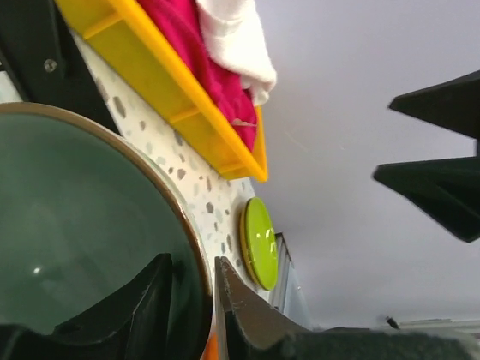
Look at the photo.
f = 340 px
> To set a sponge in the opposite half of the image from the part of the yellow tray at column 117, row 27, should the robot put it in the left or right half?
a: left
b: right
b
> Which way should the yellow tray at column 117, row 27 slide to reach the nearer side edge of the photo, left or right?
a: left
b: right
a
